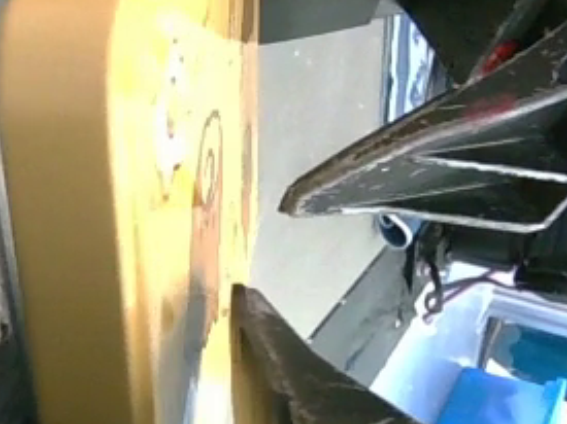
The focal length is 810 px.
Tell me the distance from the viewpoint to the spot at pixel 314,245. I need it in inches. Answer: 19.1
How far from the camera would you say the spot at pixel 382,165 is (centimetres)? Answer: 22.1
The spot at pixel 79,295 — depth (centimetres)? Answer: 7.7
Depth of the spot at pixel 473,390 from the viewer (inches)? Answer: 39.1
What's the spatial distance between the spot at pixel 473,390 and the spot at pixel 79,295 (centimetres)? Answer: 96.7
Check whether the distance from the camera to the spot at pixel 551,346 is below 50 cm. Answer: No
